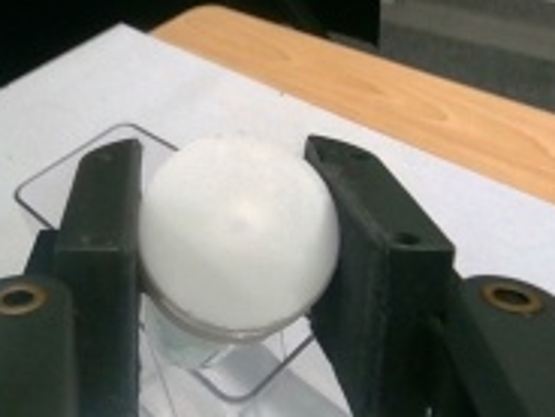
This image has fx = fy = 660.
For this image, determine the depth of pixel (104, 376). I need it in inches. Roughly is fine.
About 3 inches

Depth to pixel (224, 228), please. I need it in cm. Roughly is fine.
About 9 centimeters

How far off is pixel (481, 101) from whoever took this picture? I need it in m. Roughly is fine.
About 0.47 meters

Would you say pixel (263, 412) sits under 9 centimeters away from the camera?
No

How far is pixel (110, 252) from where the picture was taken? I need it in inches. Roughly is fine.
About 3 inches

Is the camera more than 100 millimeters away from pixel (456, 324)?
No

